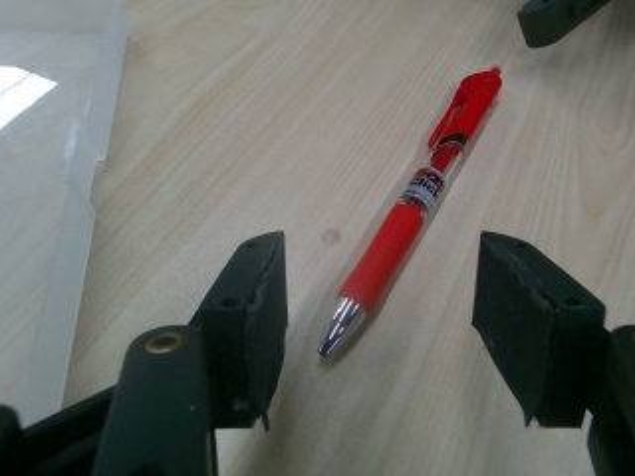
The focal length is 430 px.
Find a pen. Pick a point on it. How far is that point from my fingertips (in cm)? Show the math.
Where the fingertips would meet: at (378, 266), depth ≈ 11.4 cm
Pen: at (364, 290), depth ≈ 12.8 cm
Forward = object depth − fingertip depth = 12.8 − 11.4 = 1.4 cm
Right of the fingertips ≈ -0.3 cm
Down from the fingertips ≈ 0.8 cm
Straight-line distance = √(forward² + right² + down²) = √(1.4² + (-0.3)² + 0.8²) = 1.6 cm
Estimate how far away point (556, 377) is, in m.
0.071
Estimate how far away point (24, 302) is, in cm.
12.1
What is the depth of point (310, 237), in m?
0.144
